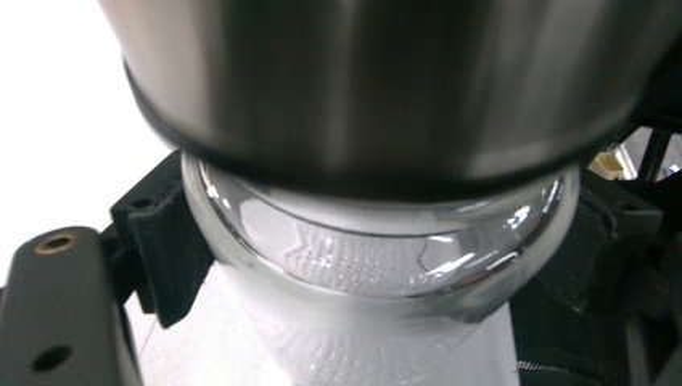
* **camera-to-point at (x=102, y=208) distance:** 22 cm.
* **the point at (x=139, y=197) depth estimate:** 8 cm.
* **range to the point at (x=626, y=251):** 7 cm.
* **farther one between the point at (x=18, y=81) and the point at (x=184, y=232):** The point at (x=18, y=81).
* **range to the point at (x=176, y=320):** 8 cm.
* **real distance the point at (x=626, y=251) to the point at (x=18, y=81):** 40 cm.
